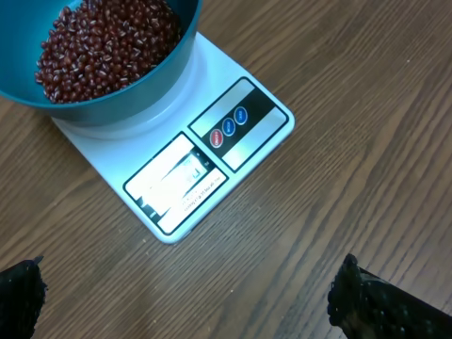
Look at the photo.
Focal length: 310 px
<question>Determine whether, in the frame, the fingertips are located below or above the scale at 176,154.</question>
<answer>below</answer>
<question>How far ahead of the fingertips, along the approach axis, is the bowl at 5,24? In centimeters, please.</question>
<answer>19</answer>
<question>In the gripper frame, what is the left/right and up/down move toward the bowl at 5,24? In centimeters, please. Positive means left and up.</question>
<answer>[14, 7]</answer>
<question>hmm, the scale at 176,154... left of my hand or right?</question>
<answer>left</answer>
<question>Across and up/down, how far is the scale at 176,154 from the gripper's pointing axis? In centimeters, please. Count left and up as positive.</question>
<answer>[1, -3]</answer>
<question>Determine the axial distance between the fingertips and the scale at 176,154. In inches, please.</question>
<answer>6</answer>
